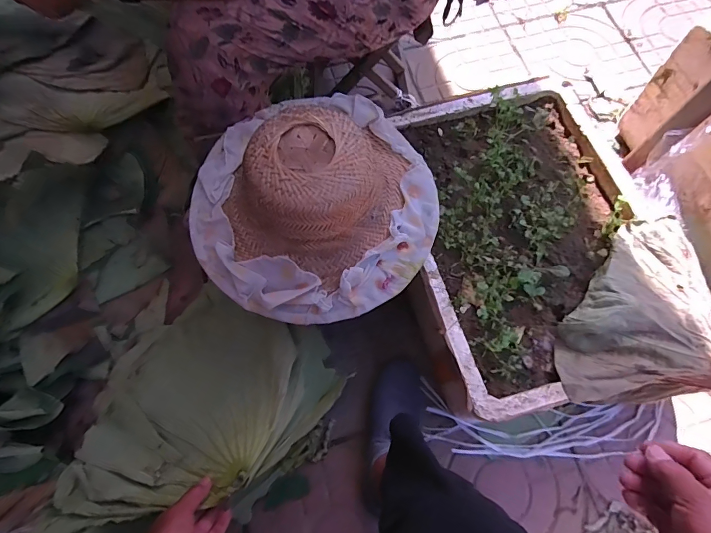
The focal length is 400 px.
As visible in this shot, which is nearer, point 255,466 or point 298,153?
point 298,153

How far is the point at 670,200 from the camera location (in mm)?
788

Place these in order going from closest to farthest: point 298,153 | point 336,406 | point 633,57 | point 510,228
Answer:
point 298,153 < point 510,228 < point 336,406 < point 633,57

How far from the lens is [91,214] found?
35.15 inches

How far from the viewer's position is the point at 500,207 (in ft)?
2.206

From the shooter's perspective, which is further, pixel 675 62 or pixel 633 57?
pixel 633 57

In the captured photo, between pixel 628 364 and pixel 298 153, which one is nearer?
pixel 298 153

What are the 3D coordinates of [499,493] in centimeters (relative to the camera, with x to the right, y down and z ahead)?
(26.0, 41.2, 71.7)

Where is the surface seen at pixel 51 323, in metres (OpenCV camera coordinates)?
(-0.620, 0.115, 0.805)

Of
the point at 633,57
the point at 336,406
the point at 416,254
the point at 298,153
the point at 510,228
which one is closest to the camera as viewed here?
the point at 298,153

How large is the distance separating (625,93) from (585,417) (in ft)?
2.752

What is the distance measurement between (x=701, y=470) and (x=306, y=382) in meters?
0.498

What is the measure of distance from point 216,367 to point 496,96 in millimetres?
758

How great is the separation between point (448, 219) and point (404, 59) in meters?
0.629

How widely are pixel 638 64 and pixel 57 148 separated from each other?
1.497 m

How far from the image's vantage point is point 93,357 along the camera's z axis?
0.815m

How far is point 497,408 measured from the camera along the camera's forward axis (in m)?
0.564

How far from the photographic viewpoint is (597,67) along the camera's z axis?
1.079 meters

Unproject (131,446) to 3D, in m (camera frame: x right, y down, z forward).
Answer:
(-0.393, 0.317, 0.693)

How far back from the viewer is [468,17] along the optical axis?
1.156 meters

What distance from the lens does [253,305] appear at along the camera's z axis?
0.561 meters

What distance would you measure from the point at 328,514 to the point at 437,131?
0.740 metres

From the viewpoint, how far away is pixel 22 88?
90.5 centimetres
